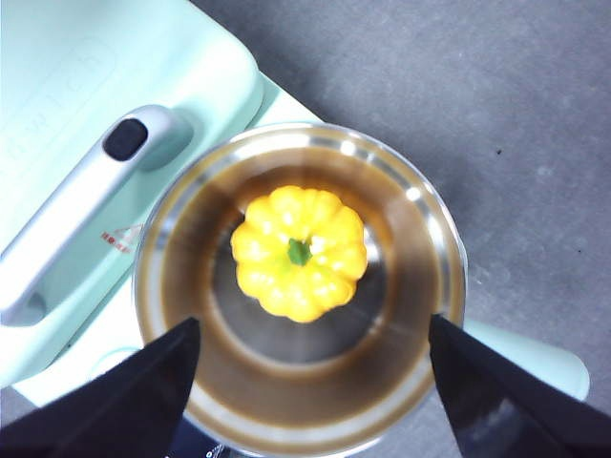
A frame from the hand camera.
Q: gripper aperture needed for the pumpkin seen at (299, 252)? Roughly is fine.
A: About 7 cm.
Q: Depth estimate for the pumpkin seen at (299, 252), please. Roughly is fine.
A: About 23 cm.
